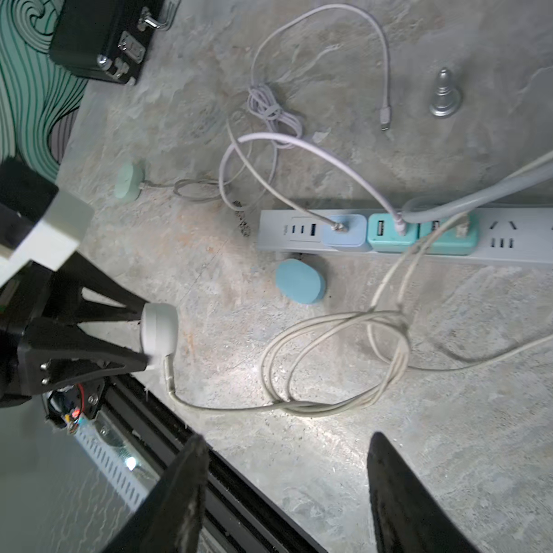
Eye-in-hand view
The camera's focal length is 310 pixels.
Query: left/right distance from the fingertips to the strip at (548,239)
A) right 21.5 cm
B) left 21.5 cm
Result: A
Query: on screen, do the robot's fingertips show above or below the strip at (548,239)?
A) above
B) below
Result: B
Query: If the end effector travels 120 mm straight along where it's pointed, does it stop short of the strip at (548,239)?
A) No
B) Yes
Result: B
